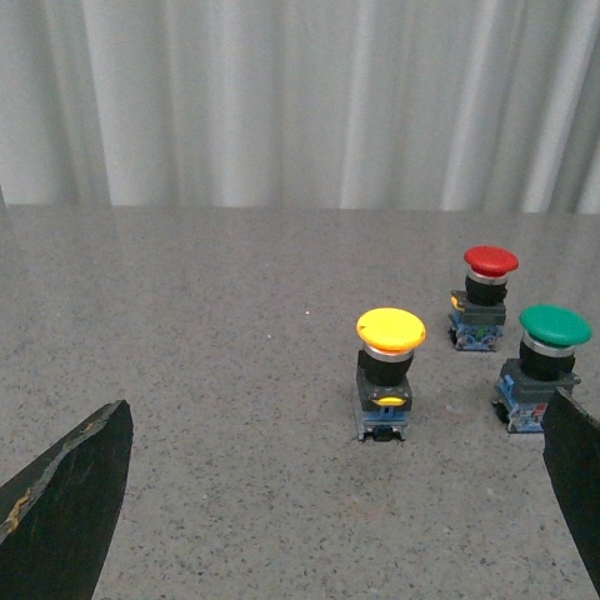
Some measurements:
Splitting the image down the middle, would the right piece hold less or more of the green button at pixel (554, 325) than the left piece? more
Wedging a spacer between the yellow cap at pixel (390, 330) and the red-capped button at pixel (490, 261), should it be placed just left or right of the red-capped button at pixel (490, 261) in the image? left
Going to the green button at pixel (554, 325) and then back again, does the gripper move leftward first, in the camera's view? no
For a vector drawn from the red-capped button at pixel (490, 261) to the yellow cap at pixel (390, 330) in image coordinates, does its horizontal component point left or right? left
